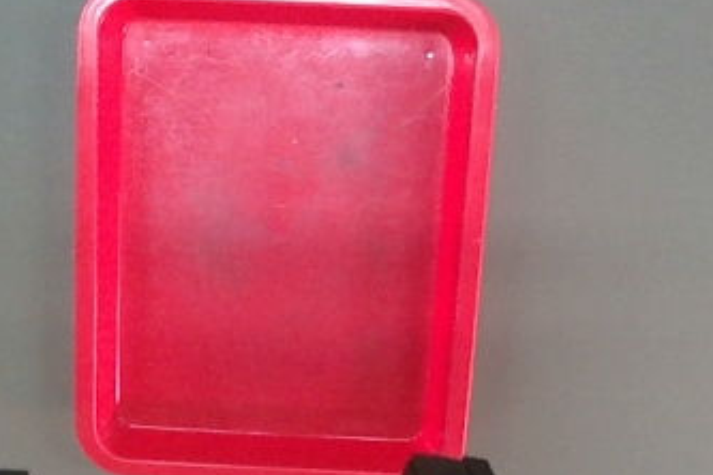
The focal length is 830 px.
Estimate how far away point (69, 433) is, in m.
0.595
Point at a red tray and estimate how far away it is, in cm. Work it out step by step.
Position in the image: (283, 138)
Edges: (78, 225), (480, 241)
Apparent span = sqrt((480 - 78)^2 + (241 - 225)^2) = 402 px
True span ≈ 26.4 cm
Depth = focal length * true span / apparent span = 830 * 26.4 / 402 = 54.5 cm
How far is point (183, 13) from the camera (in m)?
0.544
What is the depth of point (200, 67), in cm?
55.3
